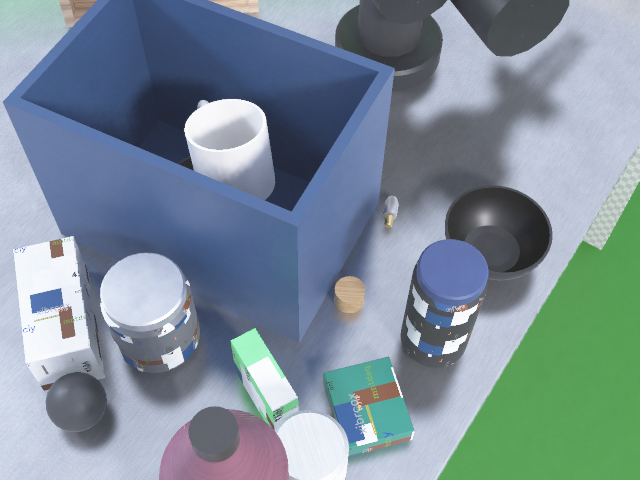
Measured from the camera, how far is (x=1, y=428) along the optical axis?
83.7 cm

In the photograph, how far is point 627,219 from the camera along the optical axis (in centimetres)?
193.5

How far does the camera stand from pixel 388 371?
84.7cm

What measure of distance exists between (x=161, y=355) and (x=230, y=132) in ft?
0.782

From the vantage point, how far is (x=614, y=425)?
5.483 feet

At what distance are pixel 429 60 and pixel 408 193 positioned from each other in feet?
0.609

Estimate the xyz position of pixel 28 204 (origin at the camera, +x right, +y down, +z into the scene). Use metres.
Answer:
(-0.334, -0.041, 0.981)

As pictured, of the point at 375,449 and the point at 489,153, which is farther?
the point at 489,153

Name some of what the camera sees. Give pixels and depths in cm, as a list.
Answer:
- ball (76, 402): 79.6 cm
- box (263, 378): 79.0 cm

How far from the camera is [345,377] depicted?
2.764 ft

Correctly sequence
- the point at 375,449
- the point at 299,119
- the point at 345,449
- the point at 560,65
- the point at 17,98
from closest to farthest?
the point at 345,449 → the point at 17,98 → the point at 375,449 → the point at 299,119 → the point at 560,65

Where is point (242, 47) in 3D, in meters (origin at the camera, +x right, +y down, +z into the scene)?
(-0.078, -0.195, 0.864)

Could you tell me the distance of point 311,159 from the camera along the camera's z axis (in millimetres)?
962

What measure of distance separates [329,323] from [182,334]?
0.531 ft

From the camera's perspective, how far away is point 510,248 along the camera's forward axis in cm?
95.2

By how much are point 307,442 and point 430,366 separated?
207 mm

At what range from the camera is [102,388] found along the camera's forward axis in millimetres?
823
